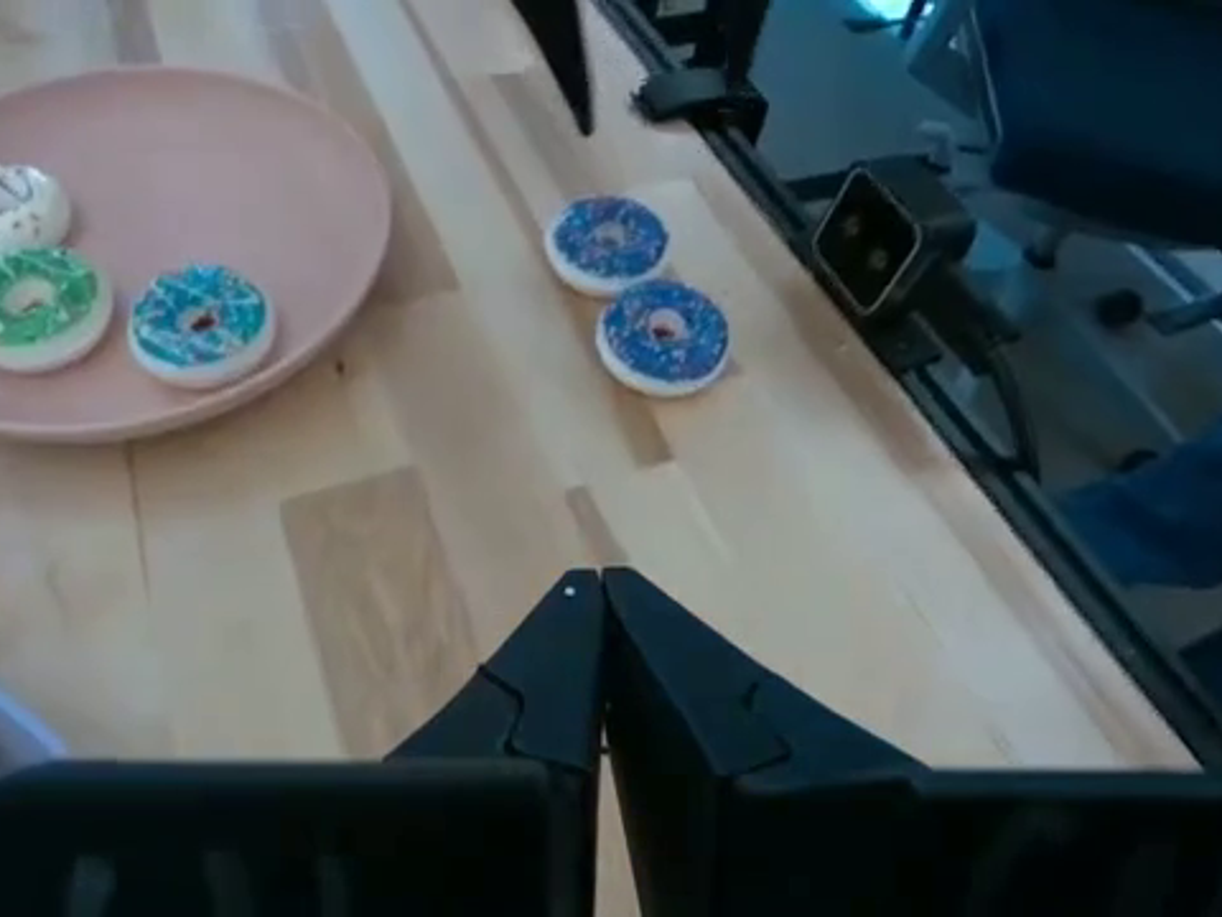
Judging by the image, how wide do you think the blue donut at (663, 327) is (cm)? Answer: Roughly 4.7 centimetres.
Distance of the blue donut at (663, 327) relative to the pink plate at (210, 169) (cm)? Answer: Close to 20.2 centimetres.
